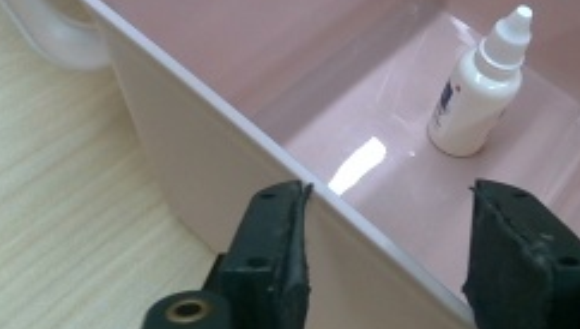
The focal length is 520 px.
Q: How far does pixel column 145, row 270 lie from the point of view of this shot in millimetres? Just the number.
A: 227
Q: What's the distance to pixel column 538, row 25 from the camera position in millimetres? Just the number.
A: 276
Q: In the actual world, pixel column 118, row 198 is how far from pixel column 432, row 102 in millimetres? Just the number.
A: 166
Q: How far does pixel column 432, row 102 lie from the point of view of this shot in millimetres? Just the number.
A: 279
